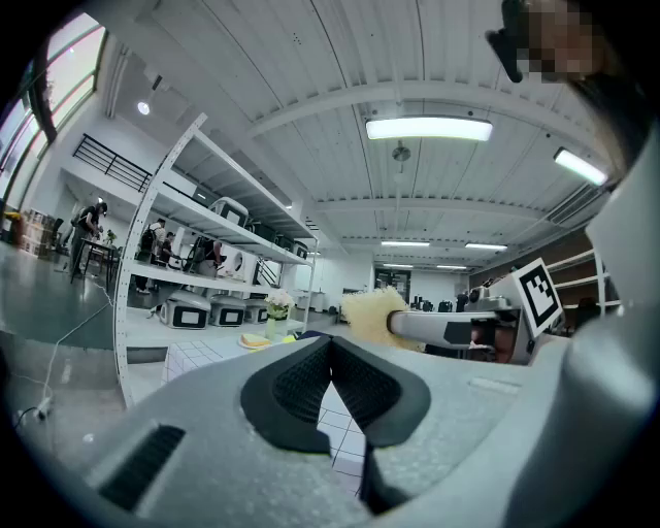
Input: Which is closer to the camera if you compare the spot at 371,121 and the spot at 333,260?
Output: spot at 371,121
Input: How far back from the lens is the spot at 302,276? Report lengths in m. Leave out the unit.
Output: 5.54
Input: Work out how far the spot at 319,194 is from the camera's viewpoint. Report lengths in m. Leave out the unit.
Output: 3.01
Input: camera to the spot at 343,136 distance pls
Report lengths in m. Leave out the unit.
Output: 1.66
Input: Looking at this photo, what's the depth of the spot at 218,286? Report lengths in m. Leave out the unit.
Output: 0.91
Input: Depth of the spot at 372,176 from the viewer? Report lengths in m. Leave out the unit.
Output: 2.30
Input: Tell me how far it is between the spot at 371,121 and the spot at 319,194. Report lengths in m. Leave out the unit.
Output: 2.01
